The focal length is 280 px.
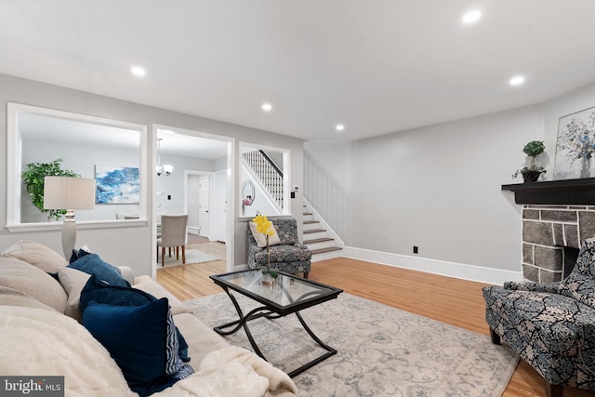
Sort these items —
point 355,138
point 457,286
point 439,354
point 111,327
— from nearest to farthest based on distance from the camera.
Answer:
point 111,327
point 439,354
point 457,286
point 355,138

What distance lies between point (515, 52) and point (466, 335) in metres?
2.51

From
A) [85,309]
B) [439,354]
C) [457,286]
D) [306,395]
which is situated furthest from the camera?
[457,286]

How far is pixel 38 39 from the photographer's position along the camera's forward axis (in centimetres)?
224

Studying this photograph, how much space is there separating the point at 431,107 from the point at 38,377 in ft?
14.1

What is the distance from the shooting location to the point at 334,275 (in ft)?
14.6

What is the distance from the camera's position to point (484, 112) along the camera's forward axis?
3.98 m

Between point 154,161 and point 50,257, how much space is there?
2.19 meters

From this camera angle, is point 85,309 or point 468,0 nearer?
point 85,309

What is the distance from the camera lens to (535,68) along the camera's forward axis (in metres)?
2.68

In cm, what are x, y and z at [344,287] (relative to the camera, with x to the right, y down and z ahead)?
(65, 124, 385)

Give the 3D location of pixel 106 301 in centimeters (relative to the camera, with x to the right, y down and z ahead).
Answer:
(-76, 41, 110)

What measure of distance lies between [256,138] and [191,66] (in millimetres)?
2231

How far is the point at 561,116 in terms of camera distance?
3336 millimetres

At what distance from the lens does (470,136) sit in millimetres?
4254

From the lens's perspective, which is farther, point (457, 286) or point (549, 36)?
point (457, 286)

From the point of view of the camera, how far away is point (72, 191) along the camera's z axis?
2.50 metres

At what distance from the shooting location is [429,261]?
4.66 meters

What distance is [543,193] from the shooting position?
3.30 meters

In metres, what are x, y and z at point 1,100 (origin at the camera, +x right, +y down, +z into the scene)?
(-3.00, -0.99, 2.80)

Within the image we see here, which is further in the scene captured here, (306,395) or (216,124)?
(216,124)

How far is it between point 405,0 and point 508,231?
11.6ft

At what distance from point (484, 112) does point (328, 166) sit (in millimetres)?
3148
